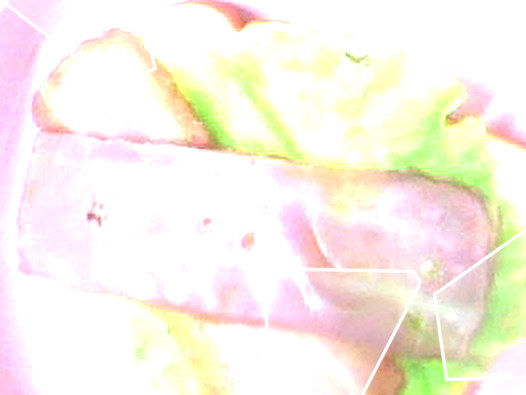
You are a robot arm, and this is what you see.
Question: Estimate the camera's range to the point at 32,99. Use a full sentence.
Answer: From where the picture was taken, the point at 32,99 is about 23.7 cm away.

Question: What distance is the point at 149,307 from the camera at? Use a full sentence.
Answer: The depth of the point at 149,307 is 22.0 cm.

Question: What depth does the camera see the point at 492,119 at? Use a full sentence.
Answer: The point at 492,119 sits 21.7 cm from the camera.

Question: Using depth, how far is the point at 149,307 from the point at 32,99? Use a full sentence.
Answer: Going straight from the point at 149,307 to the point at 32,99 covers 6.9 cm.

